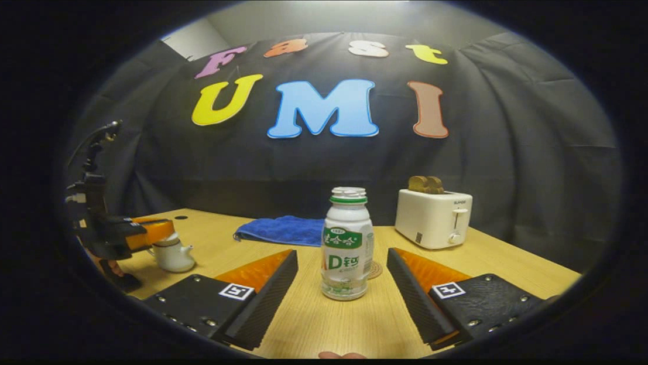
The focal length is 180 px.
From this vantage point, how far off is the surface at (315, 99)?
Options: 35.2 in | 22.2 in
22.2 in
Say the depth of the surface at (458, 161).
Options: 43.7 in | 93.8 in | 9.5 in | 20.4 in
20.4 in
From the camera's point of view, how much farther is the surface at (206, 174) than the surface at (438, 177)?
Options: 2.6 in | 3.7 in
3.7 in
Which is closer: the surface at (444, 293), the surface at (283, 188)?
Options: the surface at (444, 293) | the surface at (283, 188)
the surface at (444, 293)
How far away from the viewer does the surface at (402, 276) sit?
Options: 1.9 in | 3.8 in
3.8 in
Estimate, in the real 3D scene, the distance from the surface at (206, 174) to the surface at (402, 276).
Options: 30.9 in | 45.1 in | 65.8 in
30.9 in
